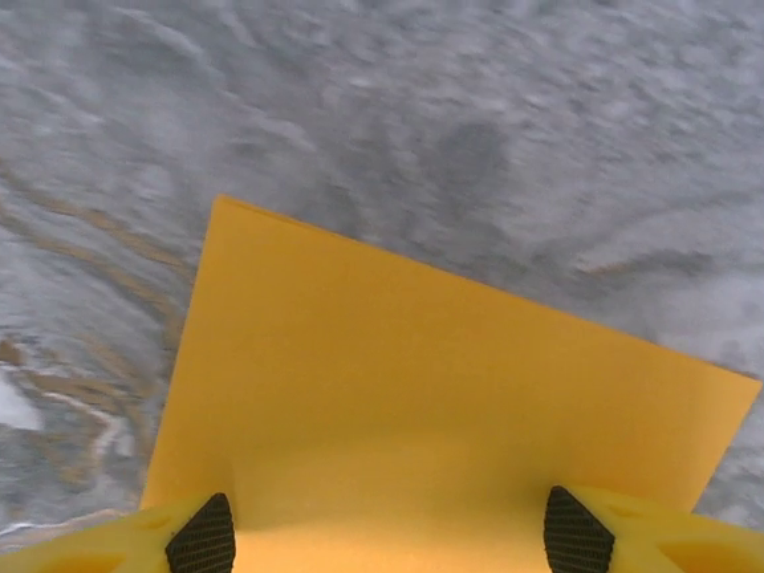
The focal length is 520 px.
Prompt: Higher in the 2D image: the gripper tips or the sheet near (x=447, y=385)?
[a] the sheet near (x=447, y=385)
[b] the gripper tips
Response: a

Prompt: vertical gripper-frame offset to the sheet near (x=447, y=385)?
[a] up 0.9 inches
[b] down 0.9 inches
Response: a

